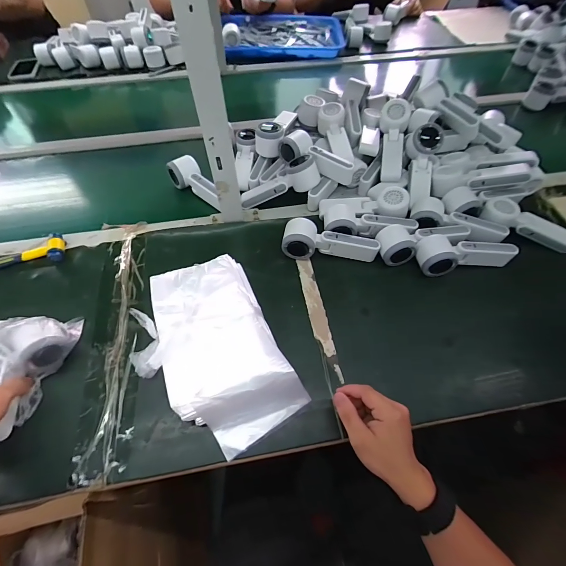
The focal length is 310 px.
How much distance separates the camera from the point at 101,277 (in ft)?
1.813

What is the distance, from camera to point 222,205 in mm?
574

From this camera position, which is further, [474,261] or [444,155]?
[444,155]

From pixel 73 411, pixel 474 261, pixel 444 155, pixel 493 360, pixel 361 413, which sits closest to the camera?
pixel 361 413

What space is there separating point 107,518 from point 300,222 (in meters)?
0.566

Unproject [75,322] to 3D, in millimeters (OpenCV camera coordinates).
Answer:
(-328, 63, 493)

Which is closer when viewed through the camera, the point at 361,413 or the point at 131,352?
the point at 361,413

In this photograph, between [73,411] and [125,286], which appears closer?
[73,411]

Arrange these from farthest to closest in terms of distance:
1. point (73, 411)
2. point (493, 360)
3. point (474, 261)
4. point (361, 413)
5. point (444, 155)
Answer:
point (444, 155)
point (493, 360)
point (474, 261)
point (73, 411)
point (361, 413)

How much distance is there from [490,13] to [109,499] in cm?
195.0

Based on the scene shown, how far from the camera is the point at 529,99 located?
814 mm

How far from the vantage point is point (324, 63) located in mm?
1046

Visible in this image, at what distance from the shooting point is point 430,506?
345 mm

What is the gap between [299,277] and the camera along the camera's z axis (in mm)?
549

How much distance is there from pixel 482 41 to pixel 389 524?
1442 millimetres

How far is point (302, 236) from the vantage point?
0.529 metres

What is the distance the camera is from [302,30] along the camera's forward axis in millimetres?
1135

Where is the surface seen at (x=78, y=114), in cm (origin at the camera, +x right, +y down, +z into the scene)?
(-103.2, -85.3, 157.4)

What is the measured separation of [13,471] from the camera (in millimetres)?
403

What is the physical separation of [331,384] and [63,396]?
1.283 feet

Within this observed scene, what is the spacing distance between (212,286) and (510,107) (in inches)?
38.75

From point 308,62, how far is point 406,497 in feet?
3.916

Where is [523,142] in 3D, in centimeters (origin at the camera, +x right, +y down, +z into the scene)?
(61.0, -35.5, 78.9)
